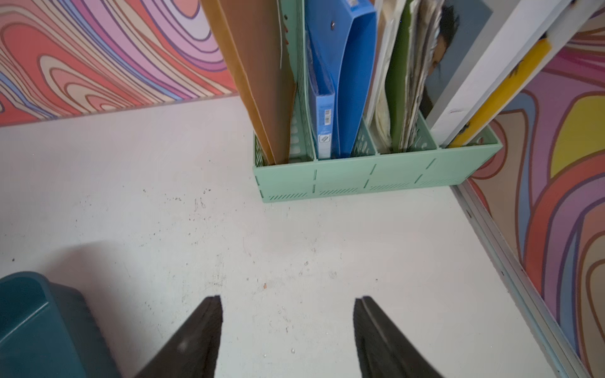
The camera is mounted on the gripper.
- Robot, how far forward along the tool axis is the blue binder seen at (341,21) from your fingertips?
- Roughly 169 mm.
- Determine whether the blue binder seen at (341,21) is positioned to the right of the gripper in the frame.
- Yes.
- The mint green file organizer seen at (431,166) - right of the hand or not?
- Yes.
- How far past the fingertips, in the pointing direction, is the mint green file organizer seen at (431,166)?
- Roughly 220 mm.
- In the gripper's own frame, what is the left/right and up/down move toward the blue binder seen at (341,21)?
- Right: 41 mm, up: 128 mm.
